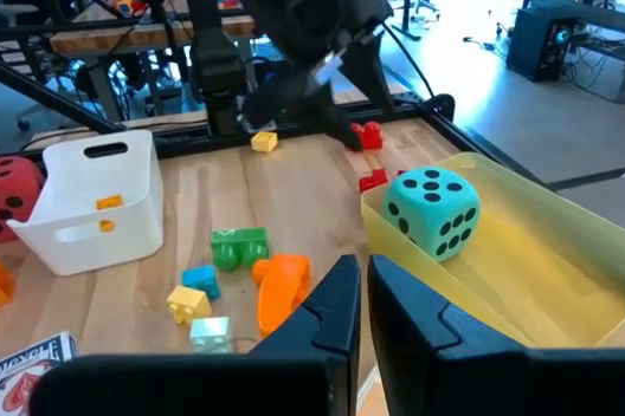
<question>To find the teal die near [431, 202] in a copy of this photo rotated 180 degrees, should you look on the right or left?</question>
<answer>left</answer>
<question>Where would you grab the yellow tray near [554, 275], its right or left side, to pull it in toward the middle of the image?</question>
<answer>left</answer>
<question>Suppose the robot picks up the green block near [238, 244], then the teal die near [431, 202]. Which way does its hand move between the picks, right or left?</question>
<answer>right</answer>
